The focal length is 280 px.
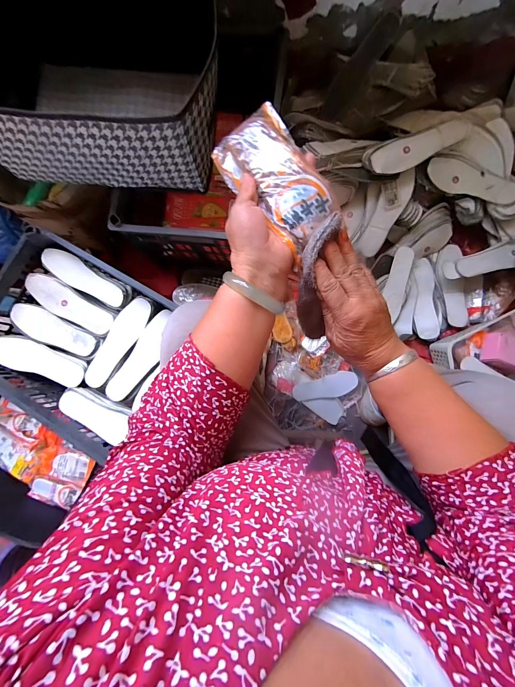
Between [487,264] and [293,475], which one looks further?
[487,264]

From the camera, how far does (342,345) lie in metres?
0.31

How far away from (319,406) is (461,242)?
615 millimetres

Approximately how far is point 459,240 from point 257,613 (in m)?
0.97

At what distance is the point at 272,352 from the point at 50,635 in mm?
695

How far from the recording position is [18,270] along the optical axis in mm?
643

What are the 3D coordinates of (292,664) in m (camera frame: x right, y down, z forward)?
(0.018, 0.166, 0.147)

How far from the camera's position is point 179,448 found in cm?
27.4

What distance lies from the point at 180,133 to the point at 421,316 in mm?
692

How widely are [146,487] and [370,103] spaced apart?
96.9cm

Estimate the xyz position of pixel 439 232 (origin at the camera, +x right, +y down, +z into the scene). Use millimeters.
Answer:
(486, -295, 755)

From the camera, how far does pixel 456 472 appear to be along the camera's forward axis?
11.02 inches

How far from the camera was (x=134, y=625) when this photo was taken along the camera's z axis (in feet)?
0.47

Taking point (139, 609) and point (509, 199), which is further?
point (509, 199)

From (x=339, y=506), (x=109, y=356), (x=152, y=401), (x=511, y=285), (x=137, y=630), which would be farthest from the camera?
(x=511, y=285)

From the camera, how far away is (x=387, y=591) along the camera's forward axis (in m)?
0.18

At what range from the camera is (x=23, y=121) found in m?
0.44

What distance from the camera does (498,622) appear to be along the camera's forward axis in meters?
0.19

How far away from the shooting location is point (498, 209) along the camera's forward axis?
0.70 meters

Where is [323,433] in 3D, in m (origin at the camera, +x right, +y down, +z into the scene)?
(0.179, 0.246, 0.770)

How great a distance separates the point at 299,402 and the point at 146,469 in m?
0.57

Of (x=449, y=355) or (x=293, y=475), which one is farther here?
(x=449, y=355)

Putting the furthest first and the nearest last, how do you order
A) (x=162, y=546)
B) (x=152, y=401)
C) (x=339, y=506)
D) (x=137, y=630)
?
1. (x=152, y=401)
2. (x=339, y=506)
3. (x=162, y=546)
4. (x=137, y=630)
